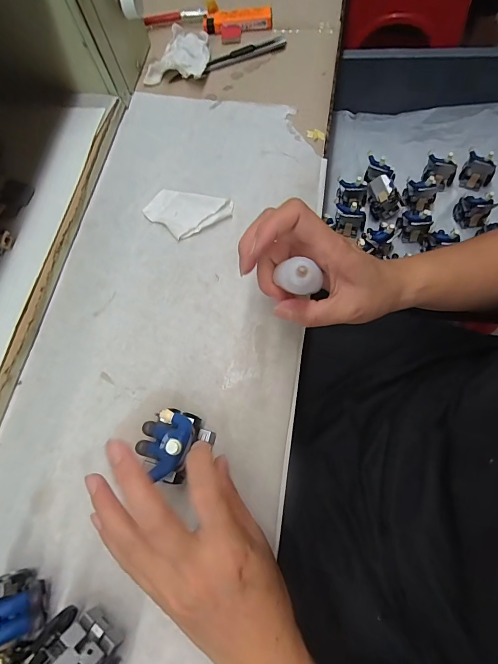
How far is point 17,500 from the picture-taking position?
26.5 cm

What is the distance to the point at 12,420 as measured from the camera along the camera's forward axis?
0.927 ft

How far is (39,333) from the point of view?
0.31m

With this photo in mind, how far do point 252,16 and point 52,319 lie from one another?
0.40 m

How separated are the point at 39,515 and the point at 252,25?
0.53 meters

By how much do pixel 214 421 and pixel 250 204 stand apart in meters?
0.20

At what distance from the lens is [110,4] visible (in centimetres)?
33.6

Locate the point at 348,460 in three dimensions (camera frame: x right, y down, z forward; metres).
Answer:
(0.097, 0.125, 0.345)

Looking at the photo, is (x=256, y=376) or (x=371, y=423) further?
(x=371, y=423)

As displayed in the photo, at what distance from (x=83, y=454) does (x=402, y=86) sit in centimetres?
71.4

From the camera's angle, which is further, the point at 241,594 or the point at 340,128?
the point at 340,128

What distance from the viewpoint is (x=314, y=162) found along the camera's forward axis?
1.118 ft

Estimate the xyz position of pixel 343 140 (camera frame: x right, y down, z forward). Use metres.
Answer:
(0.164, -0.335, 0.617)

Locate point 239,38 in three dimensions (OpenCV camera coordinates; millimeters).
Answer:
(-11, -340, 409)

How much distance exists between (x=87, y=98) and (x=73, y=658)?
0.46m

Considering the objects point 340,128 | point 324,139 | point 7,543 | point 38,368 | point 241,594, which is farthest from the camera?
point 340,128

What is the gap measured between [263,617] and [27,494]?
0.631 ft

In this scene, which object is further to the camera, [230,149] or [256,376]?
[230,149]

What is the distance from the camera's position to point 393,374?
1.184 feet

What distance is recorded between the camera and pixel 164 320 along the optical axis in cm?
30.1

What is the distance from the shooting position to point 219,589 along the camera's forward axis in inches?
7.09

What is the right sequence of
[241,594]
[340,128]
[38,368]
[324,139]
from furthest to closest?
[340,128]
[324,139]
[38,368]
[241,594]

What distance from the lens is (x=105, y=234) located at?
0.34 metres
